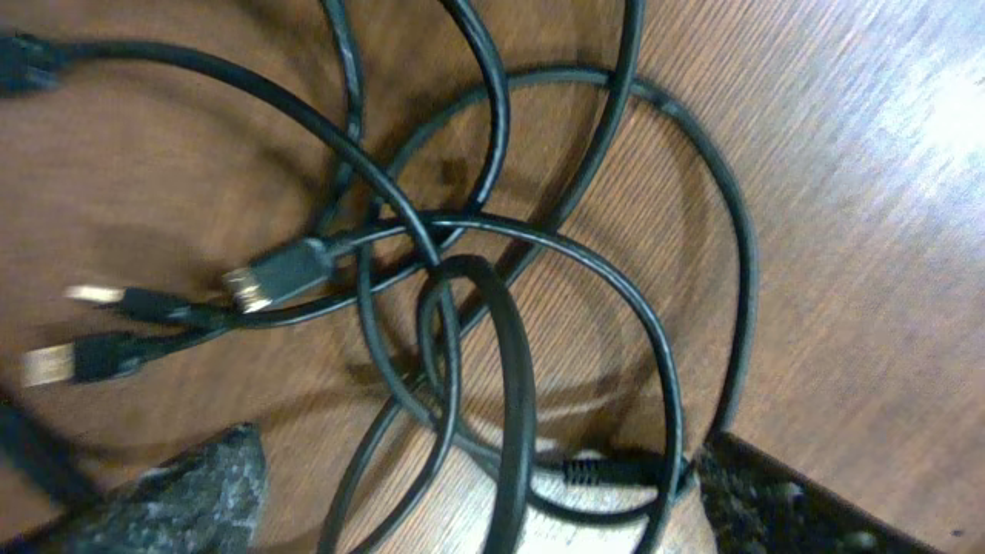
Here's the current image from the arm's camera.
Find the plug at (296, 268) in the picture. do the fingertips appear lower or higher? lower
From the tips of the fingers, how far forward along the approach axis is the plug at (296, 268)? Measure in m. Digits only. 0.059
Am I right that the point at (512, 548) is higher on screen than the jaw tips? no
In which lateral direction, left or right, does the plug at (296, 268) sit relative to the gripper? left
